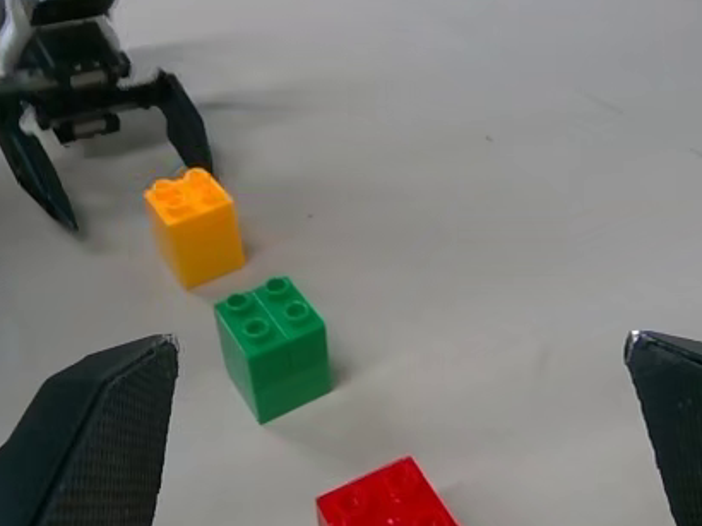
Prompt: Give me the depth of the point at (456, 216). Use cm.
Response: 33.1

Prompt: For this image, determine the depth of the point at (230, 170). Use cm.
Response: 37.4

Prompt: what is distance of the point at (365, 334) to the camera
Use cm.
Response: 27.5

